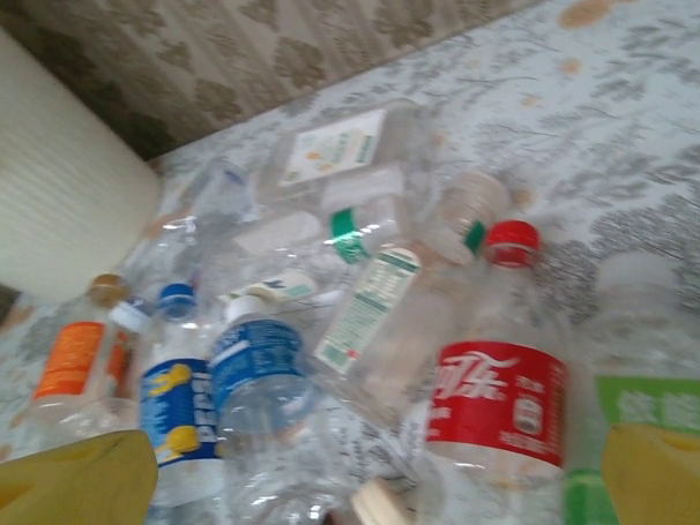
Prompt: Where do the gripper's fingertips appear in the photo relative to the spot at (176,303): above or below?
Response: below

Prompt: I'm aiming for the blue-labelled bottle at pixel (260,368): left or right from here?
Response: left

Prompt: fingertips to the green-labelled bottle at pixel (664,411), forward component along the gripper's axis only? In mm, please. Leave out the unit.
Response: 53

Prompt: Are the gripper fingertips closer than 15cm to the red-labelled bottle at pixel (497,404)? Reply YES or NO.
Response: YES

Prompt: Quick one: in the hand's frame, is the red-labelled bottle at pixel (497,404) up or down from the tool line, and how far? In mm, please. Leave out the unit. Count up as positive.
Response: -54

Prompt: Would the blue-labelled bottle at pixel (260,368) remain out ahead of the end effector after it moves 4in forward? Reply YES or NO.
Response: YES

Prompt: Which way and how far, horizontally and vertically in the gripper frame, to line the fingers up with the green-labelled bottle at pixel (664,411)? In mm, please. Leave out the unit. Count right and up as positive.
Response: (103, -39)

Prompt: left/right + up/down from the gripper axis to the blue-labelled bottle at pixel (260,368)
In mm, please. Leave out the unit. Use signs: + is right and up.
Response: (-65, -87)

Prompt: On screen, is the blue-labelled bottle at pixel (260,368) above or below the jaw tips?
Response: above

